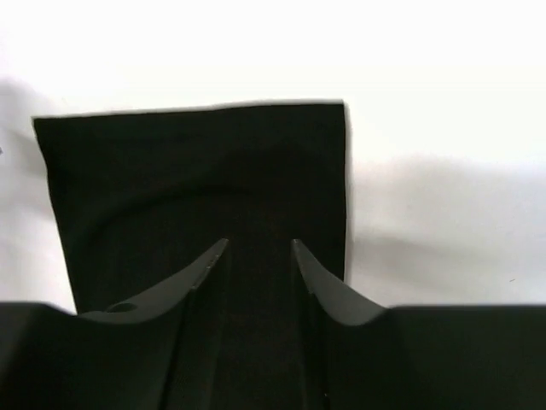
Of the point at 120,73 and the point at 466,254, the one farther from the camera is the point at 120,73.
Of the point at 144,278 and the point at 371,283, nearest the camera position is the point at 371,283.
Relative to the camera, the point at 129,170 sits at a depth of 303 mm.
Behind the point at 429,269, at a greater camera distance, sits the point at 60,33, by 78 mm.
